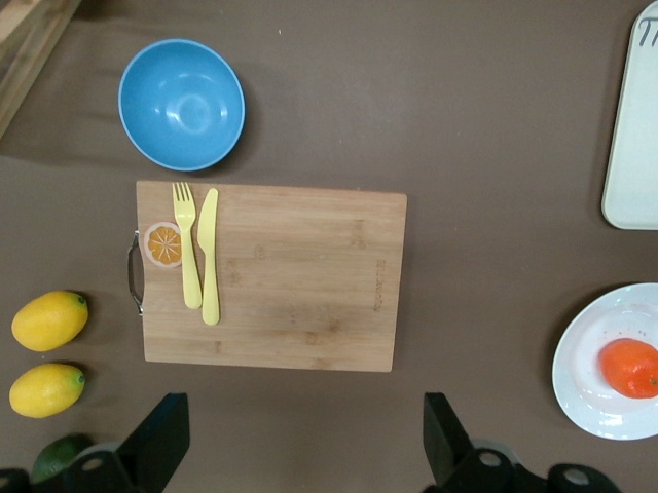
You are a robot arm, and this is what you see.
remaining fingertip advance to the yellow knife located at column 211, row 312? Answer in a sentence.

The fingertips would draw level with the yellow knife located at column 211, row 312 after a forward move of 34 centimetres.

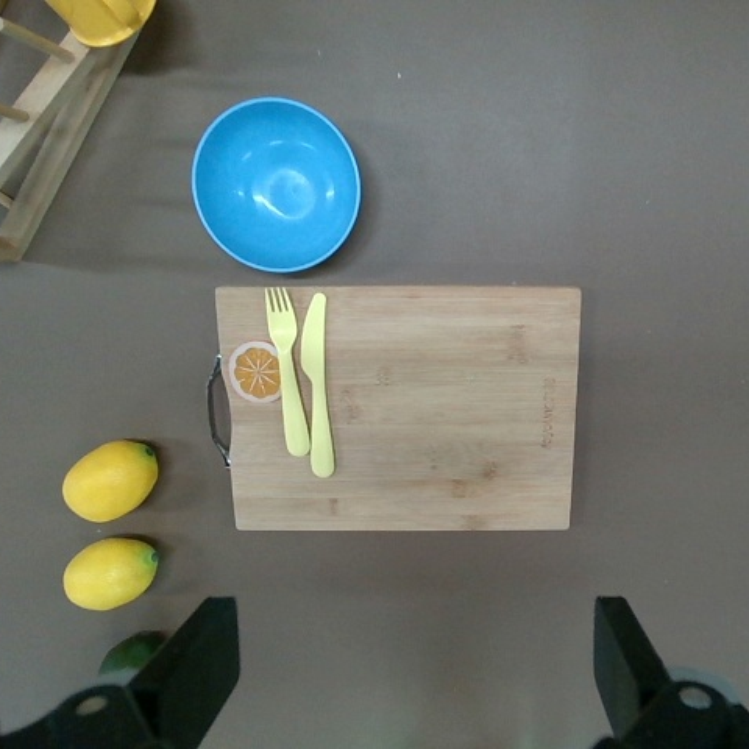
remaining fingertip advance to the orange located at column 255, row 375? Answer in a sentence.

The fingertips would draw level with the orange located at column 255, row 375 after a forward move of 40 centimetres.

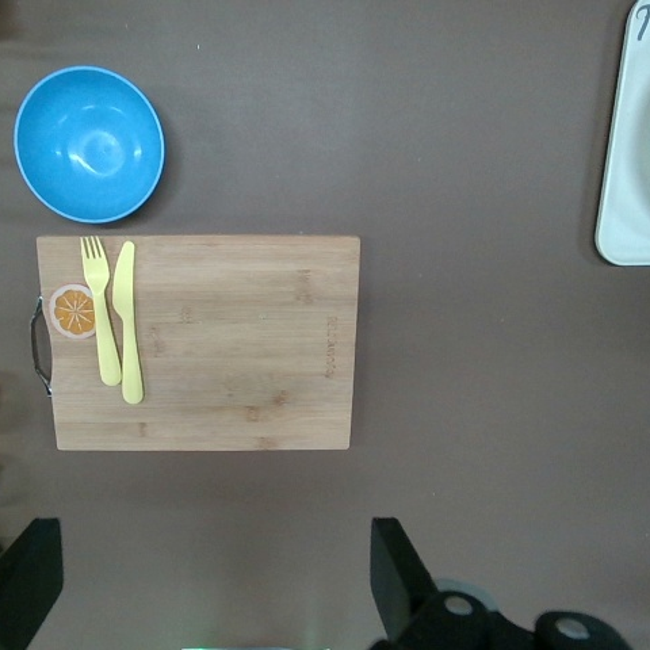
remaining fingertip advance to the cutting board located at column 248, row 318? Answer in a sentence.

The fingertips would draw level with the cutting board located at column 248, row 318 after a forward move of 40 centimetres.

